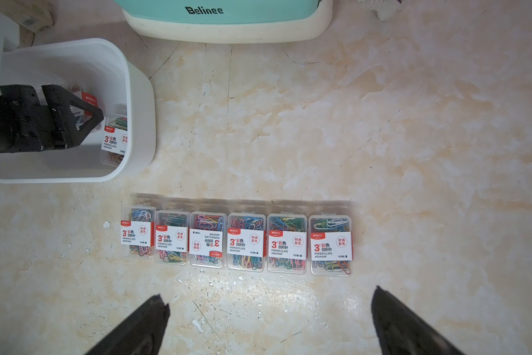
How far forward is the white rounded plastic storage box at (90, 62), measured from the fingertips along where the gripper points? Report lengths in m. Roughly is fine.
It's 0.27 m.

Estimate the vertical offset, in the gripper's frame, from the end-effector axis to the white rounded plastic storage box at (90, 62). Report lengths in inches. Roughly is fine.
You'd move 4 in up.

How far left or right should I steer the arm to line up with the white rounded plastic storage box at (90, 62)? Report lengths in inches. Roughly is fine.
Maybe 10 in to the left.

